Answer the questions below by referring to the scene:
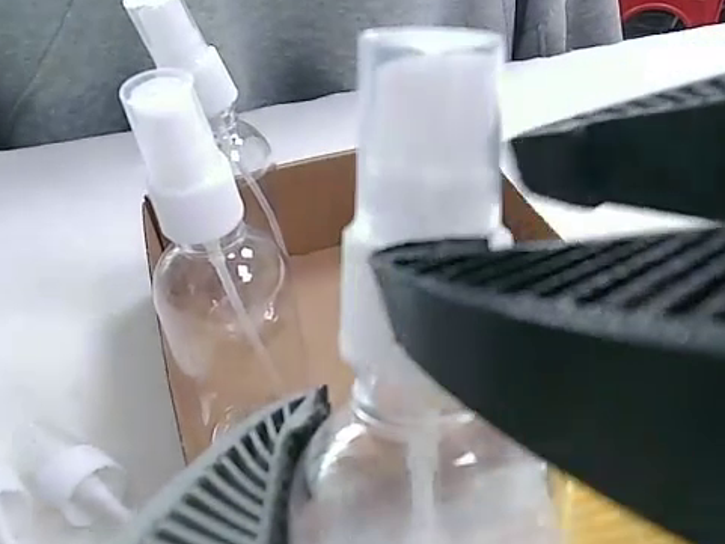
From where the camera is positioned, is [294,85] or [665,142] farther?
[294,85]

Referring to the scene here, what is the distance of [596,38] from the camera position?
552mm

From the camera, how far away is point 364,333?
9.9 cm

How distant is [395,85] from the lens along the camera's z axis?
0.294ft

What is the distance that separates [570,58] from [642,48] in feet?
0.205

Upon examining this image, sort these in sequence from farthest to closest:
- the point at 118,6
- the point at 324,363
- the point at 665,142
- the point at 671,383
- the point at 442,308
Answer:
the point at 118,6 > the point at 324,363 > the point at 665,142 > the point at 442,308 > the point at 671,383

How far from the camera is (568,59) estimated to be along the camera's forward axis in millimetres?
542

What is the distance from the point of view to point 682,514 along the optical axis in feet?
0.169

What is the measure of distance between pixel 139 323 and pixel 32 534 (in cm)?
11.4

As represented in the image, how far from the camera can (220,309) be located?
0.236m

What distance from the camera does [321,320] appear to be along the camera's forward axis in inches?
13.21

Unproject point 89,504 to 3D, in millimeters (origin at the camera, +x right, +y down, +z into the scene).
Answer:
(-104, 89, 270)

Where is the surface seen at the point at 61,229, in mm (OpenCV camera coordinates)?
(-182, -26, 425)

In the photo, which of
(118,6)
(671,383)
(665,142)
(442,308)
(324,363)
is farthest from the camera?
(118,6)

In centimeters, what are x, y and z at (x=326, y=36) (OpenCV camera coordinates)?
(-2.6, -16.9, 49.1)

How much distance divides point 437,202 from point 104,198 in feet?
1.303

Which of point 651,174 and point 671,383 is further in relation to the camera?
point 651,174

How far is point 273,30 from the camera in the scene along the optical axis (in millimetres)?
484

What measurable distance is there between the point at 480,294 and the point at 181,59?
0.204 m

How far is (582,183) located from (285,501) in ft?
0.222

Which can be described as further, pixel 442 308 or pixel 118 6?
pixel 118 6

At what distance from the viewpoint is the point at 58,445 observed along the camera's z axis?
0.296 meters

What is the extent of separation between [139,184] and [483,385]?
0.426 meters
